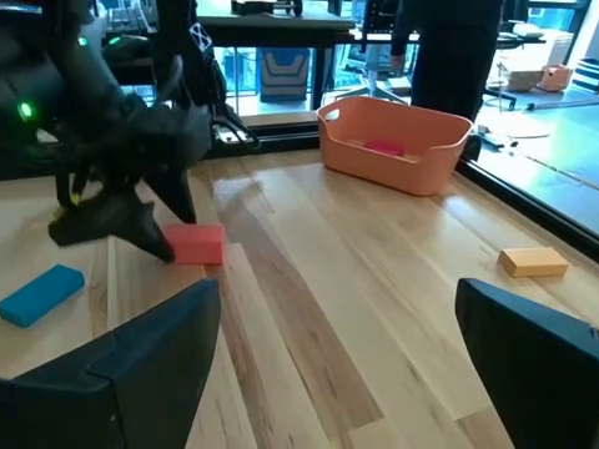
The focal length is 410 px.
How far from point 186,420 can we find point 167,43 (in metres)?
0.515

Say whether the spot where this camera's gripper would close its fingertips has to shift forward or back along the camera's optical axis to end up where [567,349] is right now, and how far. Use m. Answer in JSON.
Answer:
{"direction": "back", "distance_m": 0.042}

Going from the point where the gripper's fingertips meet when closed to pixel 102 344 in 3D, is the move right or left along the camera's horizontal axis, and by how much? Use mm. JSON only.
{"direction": "left", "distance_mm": 46}

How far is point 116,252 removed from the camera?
41.1 cm

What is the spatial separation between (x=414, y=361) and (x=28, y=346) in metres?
0.298

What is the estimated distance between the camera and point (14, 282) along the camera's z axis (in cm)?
36.7

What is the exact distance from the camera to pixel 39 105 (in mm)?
263

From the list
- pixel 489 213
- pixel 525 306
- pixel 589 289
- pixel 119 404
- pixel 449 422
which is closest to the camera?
pixel 119 404

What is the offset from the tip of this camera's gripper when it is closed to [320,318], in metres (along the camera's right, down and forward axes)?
(0.006, 0.062, 0.242)

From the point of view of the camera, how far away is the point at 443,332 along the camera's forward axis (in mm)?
344

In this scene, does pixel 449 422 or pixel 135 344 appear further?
pixel 449 422

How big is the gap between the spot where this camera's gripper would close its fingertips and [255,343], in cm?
23.2

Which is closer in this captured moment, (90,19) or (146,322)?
(146,322)

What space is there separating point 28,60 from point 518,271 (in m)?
0.446

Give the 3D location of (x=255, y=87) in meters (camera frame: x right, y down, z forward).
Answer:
(-0.382, -1.186, 3.537)

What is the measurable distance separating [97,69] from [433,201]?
41.2cm

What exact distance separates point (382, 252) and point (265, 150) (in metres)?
0.288

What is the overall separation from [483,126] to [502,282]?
342.0cm

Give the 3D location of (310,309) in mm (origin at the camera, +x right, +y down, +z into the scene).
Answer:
(10, 75, 359)

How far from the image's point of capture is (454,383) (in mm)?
301

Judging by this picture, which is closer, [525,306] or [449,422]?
[525,306]

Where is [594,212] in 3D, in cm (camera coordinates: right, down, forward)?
(173.0, -6.9, 233.8)

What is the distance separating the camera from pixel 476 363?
0.313 ft

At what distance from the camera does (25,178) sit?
52.7 cm

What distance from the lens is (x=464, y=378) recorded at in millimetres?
305

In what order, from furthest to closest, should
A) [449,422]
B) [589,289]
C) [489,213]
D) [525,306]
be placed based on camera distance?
[489,213] > [589,289] > [449,422] > [525,306]

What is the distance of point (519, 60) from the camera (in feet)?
13.391
